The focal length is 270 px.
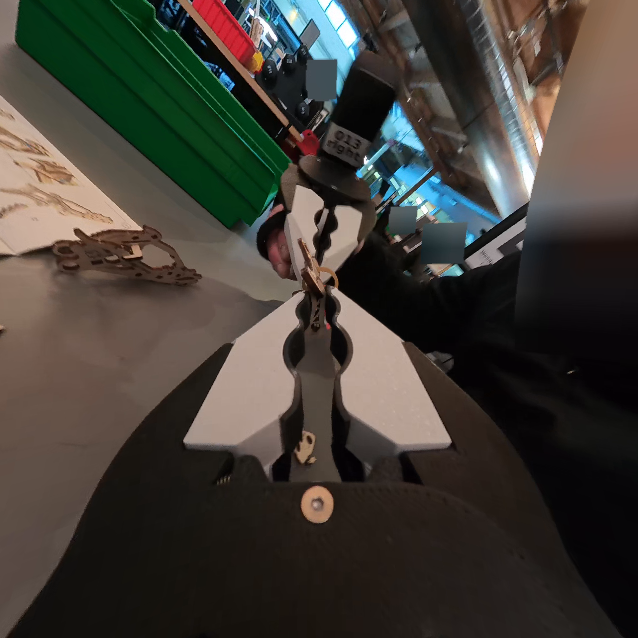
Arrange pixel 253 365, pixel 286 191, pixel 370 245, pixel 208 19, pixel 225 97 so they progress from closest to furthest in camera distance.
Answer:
pixel 253 365 < pixel 286 191 < pixel 370 245 < pixel 225 97 < pixel 208 19

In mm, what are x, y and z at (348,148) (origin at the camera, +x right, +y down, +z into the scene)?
(27, -158, 249)

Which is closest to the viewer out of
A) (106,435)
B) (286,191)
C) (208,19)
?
(106,435)

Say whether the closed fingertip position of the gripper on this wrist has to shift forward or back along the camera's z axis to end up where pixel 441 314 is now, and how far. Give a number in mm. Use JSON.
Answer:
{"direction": "forward", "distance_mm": 265}

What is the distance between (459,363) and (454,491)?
1.106 feet

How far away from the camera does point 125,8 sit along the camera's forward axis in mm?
356

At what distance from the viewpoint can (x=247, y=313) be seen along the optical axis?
0.967ft

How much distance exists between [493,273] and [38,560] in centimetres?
47.3

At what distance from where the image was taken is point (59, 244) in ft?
0.564

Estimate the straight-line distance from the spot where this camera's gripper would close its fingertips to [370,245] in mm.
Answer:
232

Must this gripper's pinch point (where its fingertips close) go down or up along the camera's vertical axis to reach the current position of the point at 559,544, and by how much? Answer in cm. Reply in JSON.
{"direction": "down", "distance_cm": 5.6}

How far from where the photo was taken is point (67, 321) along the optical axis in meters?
0.159

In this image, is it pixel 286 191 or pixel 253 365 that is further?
pixel 286 191

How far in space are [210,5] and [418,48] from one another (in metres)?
5.195

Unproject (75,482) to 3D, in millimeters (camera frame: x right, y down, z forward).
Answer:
(-111, 75, 122)

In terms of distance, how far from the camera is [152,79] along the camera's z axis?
0.924ft

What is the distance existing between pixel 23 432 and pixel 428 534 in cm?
16.9

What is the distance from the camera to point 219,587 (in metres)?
0.040

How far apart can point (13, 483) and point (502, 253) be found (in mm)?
836

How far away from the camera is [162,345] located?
19.6 centimetres

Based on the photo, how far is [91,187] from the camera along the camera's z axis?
0.737 ft

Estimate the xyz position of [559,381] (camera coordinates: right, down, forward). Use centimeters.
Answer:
(22.4, 5.9, 24.9)

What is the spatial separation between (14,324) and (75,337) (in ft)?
0.083

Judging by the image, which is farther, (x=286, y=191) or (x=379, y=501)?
(x=286, y=191)

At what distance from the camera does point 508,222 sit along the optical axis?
655 mm

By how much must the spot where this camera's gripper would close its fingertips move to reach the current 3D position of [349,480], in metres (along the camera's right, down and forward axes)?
(0.029, 0.166, 0.098)
